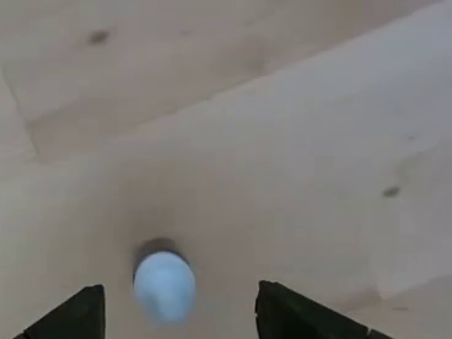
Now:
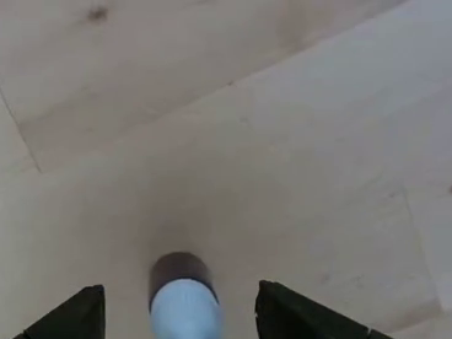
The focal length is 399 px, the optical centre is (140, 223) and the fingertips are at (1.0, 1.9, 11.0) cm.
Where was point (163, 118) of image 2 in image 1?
[149, 125]
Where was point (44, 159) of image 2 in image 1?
[44, 154]
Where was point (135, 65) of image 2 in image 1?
[128, 80]
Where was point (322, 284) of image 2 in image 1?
[285, 274]
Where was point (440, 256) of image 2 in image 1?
[377, 250]
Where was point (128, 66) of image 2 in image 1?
[122, 80]
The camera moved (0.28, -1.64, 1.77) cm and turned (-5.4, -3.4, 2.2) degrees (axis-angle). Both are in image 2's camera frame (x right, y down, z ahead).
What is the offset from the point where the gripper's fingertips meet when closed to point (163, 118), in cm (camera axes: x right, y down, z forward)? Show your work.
In image 1: (149, 125)
Lens distortion: small
With the camera's turn undone = (149, 125) rotated by (5.4, 3.4, -2.2) degrees = (169, 83)
Disparity in y = 83 − 118 = -35 px
Pixels from centre = 83 − 223 = -140 px
Depth = (focal length × move down − pixels from centre × move ahead) ÷ disparity = (399 × (-1.64) − (-140) × 1.77) ÷ (-35) = (-654.36 − (-247.8)) ÷ (-35) = -406.56 ÷ (-35) = 11.6 cm
Right of the camera = (x − centre x) × depth ÷ focal length = (163 − 140) × 11.6 ÷ 399 = 0.7 cm
Down from the camera = (y − centre y) × depth ÷ focal length = (118 − 223) × 11.6 ÷ 399 = -3.1 cm
From the fingertips = (right, down, depth) − fingertips = (0.7, -3.1, 11.6) − (1.0, 1.9, 11.0) = (-0.3, -5.0, 0.6) cm
If I closed now, would that point be between the fingertips? no
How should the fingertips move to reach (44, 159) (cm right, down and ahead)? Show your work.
In image 1: (44, 154)
Lens distortion: small
With the camera's turn undone = (44, 154) rotated by (5.4, 3.4, -2.2) degrees = (64, 119)
Disparity in y = 119 − 159 = -40 px
Pixels from centre = 119 − 223 = -104 px
Depth = (focal length × move down − pixels from centre × move ahead) ÷ disparity = (399 × (-1.64) − (-104) × 1.77) ÷ (-40) = (-654.36 − (-184.08)) ÷ (-40) = -470.28 ÷ (-40) = 11.8 cm
Right of the camera = (x − centre x) × depth ÷ focal length = (44 − 140) × 11.8 ÷ 399 = -2.8 cm
Down from the camera = (y − centre y) × depth ÷ focal length = (159 − 223) × 11.8 ÷ 399 = -1.9 cm
From the fingertips = (right, down, depth) − fingertips = (-2.8, -1.9, 11.8) − (1.0, 1.9, 11.0) = (-3.8, -3.8, 0.8) cm
If I closed now, would that point be between the fingertips? no
